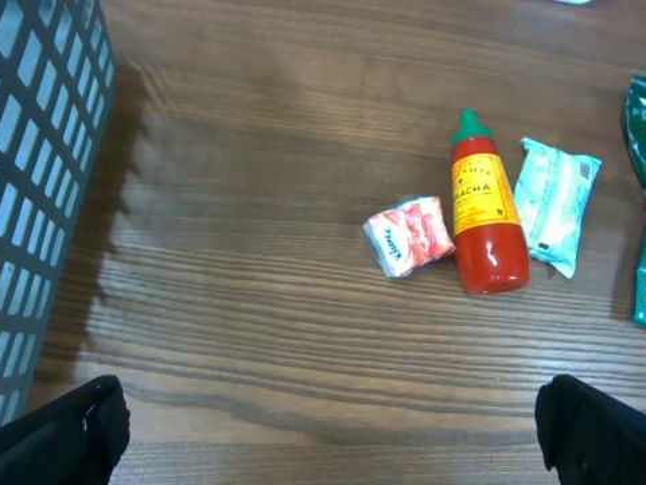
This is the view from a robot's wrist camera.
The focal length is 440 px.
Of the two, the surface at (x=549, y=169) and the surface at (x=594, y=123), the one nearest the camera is the surface at (x=549, y=169).
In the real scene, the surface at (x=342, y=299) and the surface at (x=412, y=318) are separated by 6.6 cm, point to point.
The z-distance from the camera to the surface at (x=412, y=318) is 38.8 cm.
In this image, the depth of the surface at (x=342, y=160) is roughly 41.4 cm.
